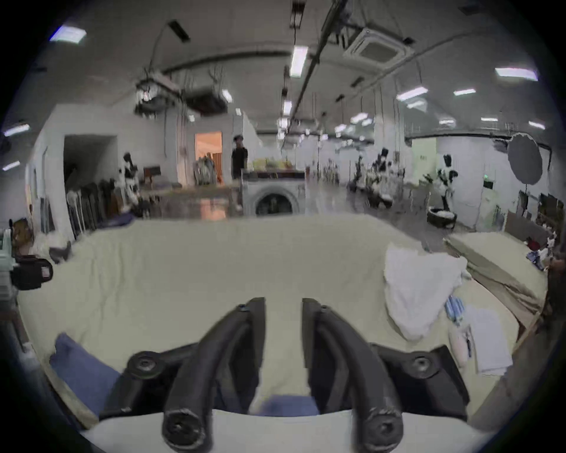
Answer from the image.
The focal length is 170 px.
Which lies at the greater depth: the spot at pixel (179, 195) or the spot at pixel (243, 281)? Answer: spot at pixel (179, 195)
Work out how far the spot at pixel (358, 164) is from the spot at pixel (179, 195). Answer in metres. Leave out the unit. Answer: 6.60
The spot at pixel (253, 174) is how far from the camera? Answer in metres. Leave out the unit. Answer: 1.45
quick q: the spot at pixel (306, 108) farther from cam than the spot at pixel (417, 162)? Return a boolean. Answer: True
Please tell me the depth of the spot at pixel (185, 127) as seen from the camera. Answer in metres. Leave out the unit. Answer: 5.08
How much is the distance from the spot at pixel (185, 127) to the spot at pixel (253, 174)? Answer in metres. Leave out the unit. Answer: 6.09
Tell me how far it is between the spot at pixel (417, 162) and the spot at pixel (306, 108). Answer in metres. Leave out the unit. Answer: 5.47
